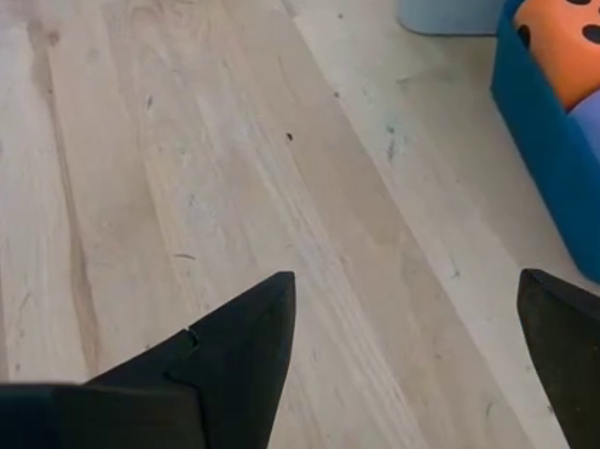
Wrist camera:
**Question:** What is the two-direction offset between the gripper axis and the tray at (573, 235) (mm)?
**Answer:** 113 mm right / 52 mm down.

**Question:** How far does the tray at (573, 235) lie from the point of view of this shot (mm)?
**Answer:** 266 mm.

